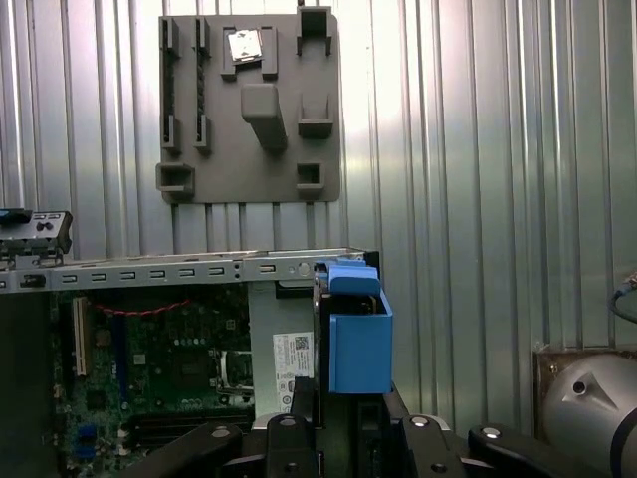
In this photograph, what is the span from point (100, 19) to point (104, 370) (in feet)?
1.342

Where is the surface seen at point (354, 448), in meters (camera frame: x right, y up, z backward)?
(0.011, -0.064, -0.122)

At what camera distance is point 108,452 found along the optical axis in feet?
1.456

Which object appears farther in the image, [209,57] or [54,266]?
[209,57]

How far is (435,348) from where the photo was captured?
468mm

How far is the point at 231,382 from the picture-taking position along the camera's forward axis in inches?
17.43

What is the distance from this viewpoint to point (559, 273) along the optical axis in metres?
0.471

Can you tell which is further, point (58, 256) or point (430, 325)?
point (430, 325)

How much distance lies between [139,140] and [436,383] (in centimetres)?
45.5

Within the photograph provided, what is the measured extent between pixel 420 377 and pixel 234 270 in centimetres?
29.2

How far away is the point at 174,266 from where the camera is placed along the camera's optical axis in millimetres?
290

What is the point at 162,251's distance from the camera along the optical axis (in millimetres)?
463

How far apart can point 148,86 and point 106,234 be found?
0.182 meters

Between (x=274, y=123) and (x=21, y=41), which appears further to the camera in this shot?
(x=21, y=41)

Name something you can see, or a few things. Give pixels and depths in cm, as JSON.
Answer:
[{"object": "disk", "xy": [358, 349], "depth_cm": 11.8}, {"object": "green board", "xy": [168, 349], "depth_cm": 44.3}, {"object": "ribbed counter", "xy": [478, 148], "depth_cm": 46.8}, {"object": "open computer", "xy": [178, 268], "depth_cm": 29.0}, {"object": "grey tray", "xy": [223, 140], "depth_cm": 45.4}]

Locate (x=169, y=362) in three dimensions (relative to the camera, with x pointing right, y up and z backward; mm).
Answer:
(-169, -134, -444)

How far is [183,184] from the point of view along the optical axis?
437mm

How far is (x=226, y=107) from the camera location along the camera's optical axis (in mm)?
454
